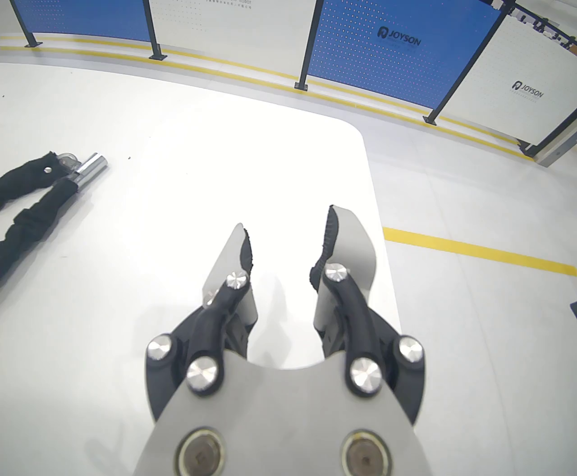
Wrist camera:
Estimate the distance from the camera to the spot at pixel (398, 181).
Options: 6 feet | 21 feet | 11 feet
6 feet
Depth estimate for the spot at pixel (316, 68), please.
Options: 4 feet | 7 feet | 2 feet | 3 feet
7 feet
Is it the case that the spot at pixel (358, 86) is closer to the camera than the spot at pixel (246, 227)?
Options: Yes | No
No
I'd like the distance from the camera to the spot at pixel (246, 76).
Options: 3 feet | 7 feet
7 feet
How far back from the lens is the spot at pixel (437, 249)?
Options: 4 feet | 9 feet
4 feet
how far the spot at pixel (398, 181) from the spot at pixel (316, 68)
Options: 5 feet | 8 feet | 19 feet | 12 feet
5 feet
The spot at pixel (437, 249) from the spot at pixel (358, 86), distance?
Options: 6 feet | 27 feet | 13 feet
6 feet
